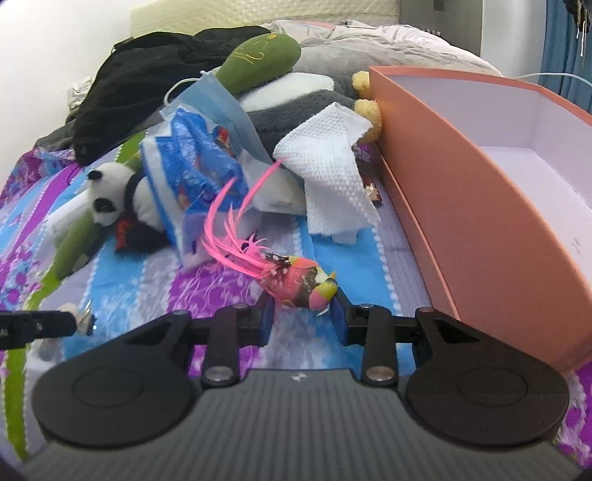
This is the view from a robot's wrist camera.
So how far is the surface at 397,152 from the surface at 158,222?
236 mm.
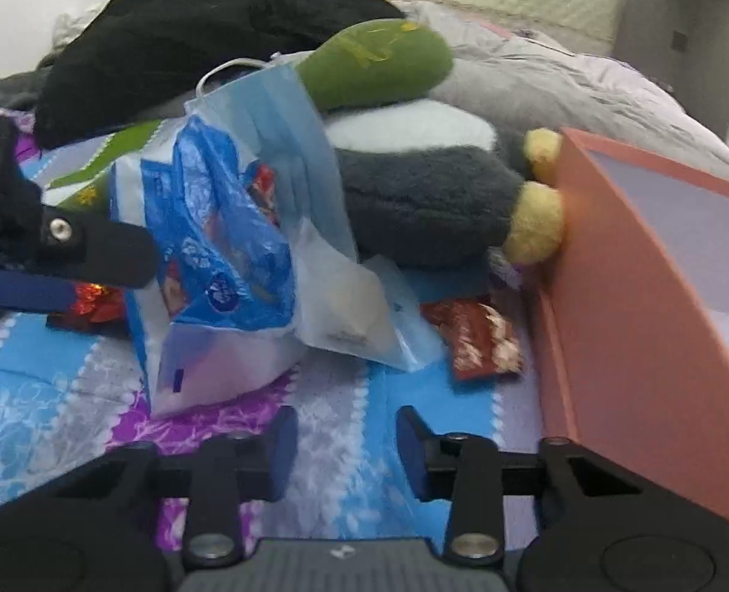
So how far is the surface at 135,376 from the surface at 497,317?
207 mm.
